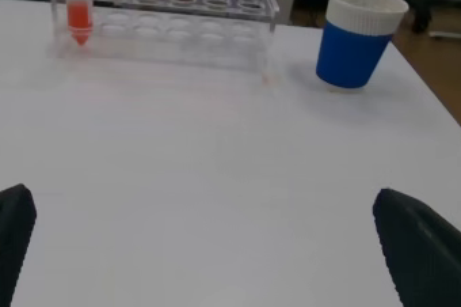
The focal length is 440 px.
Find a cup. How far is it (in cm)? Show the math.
Pixel: (366, 11)
Endpoints: (323, 32), (386, 44)
Span in the image = √((386 - 323)² + (44 - 32)²) = 64 px
Physical span ≈ 6.3 cm
Distance = focal length × physical span / span in the image = 440 × 6.3 / 64 = 43.3 cm
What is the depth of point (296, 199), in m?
0.350
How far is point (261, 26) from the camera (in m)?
0.485
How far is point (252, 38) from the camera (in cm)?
49.2
